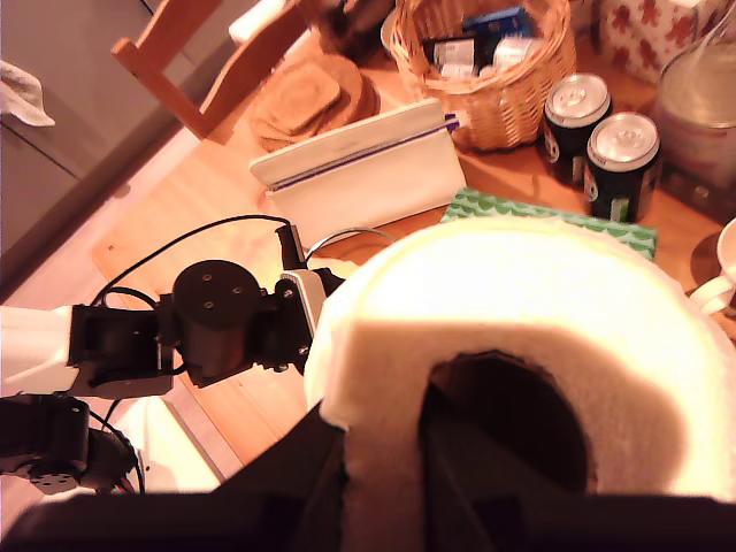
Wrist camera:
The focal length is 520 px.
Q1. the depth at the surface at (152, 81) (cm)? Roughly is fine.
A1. I'd estimate 78 centimeters.

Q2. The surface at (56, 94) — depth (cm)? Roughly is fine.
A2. Somewhere near 197 centimeters.

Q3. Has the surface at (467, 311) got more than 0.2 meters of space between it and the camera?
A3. No

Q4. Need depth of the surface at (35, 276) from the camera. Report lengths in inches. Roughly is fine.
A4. Roughly 85 inches from the viewpoint.

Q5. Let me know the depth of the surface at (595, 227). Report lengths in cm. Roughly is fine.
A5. Estimated at 54 centimeters.

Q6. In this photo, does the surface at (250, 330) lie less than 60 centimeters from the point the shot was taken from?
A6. Yes

